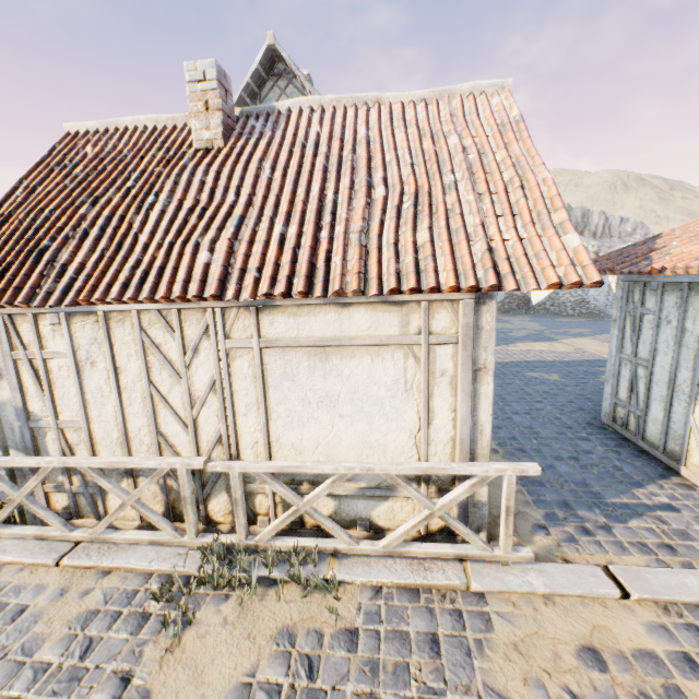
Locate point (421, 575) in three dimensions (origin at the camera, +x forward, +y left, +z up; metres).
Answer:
(3.63, -0.74, -2.34)

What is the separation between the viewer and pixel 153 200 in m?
4.77

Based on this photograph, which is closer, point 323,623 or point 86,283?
point 323,623

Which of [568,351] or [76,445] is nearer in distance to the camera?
[76,445]

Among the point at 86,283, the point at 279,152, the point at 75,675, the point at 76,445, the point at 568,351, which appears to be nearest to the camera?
the point at 75,675

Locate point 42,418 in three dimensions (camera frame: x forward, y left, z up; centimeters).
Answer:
(435, 382, -86)

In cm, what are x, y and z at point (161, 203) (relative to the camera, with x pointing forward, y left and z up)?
(467, 252, 195)

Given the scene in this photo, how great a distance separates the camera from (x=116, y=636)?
3.18 meters

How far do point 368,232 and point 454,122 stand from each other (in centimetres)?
269

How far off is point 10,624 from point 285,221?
492 cm

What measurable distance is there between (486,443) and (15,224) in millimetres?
6705

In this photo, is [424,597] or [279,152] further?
[279,152]

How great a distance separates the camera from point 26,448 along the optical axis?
442 centimetres

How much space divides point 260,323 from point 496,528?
3778 mm

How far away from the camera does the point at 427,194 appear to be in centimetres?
418

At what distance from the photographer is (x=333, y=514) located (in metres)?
4.18

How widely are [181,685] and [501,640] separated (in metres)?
2.65

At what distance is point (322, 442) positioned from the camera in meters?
4.01

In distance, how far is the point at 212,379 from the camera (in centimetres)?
396

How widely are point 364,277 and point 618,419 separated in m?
6.19

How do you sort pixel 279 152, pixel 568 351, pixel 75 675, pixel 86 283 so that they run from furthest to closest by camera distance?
1. pixel 568 351
2. pixel 279 152
3. pixel 86 283
4. pixel 75 675

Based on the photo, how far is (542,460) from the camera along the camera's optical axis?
584 centimetres

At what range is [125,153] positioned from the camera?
562 cm
